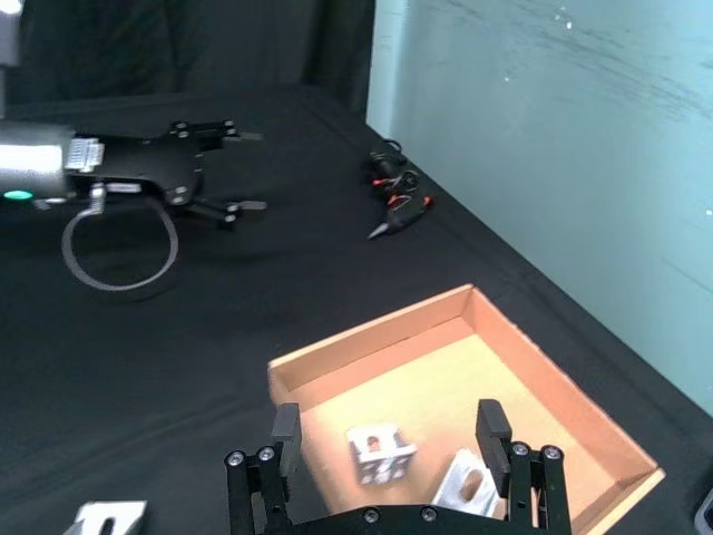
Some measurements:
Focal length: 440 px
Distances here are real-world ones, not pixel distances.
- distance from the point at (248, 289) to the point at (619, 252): 0.590 m
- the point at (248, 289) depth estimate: 0.423 m
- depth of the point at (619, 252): 0.693 m
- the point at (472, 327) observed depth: 0.419 m
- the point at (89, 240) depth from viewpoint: 0.442 m
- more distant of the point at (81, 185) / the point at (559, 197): the point at (559, 197)
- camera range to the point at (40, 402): 0.315 m
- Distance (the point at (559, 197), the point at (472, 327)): 0.461 m
